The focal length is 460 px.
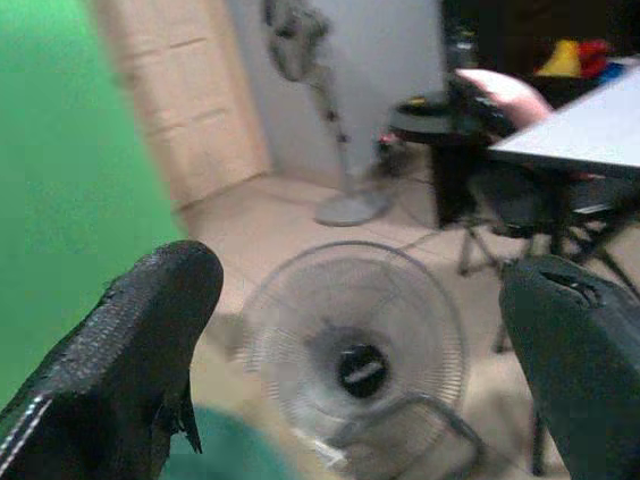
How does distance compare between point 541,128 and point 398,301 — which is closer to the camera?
point 541,128

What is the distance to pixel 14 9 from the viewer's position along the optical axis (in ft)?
0.998

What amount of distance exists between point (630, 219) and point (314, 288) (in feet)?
1.886

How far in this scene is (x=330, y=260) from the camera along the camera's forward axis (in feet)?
2.773

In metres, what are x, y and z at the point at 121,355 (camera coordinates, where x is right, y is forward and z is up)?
(-0.027, 0.062, -0.016)

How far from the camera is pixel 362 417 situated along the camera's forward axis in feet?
2.610

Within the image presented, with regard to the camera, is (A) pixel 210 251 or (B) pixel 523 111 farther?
(B) pixel 523 111

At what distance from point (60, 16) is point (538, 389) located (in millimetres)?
372

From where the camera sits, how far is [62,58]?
32.7cm

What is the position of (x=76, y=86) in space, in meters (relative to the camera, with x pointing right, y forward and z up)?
(-0.178, 0.336, 0.112)

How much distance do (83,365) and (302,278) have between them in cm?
78.4

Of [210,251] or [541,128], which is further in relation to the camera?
[541,128]

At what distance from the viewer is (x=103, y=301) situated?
71 millimetres

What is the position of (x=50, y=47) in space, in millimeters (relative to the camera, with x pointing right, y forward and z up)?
(-189, 321, 135)

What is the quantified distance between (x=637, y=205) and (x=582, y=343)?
2.982ft

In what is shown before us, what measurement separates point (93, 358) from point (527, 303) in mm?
76

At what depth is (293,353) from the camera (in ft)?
2.746

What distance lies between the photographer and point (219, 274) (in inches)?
4.08

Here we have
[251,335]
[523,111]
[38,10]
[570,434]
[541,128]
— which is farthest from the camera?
[523,111]

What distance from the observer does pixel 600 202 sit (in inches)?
33.89

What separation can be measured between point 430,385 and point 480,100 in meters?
0.620

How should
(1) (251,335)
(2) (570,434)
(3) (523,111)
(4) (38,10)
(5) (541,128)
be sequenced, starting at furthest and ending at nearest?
(3) (523,111), (1) (251,335), (5) (541,128), (4) (38,10), (2) (570,434)

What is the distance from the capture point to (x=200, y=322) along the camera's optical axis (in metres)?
0.091
